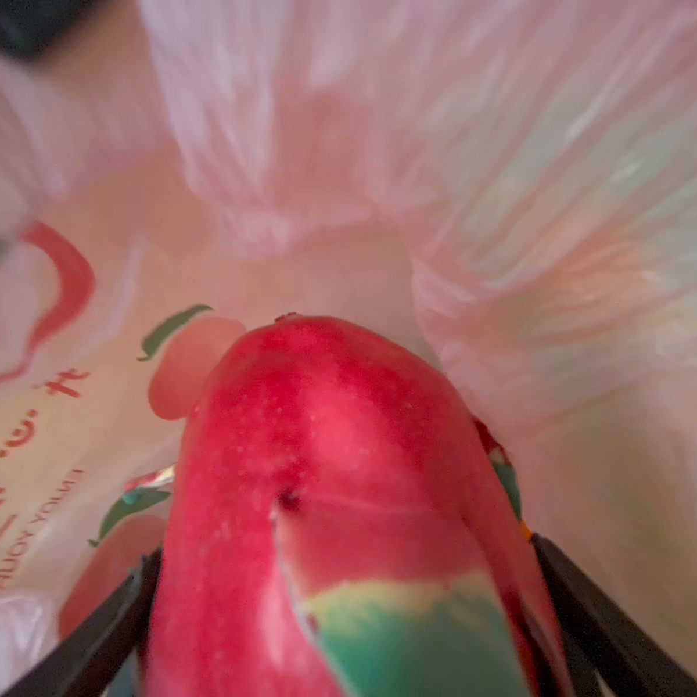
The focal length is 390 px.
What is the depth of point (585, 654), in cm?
7.2
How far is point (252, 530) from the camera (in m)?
0.060
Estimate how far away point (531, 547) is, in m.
0.083
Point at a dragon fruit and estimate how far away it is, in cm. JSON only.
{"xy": [324, 434], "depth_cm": 6.7}
